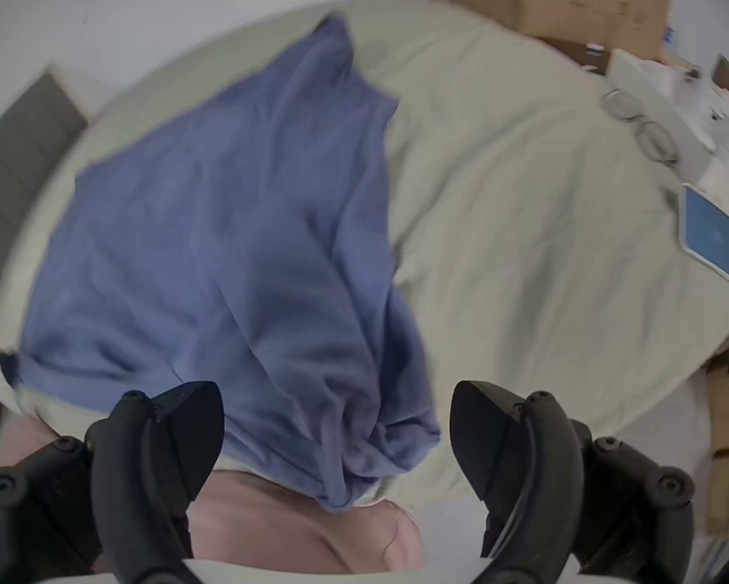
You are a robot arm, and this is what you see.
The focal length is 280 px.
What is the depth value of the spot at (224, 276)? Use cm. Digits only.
20.6

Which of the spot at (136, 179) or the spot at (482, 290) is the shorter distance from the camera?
spot at (482, 290)

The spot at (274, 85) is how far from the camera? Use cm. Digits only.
27.5

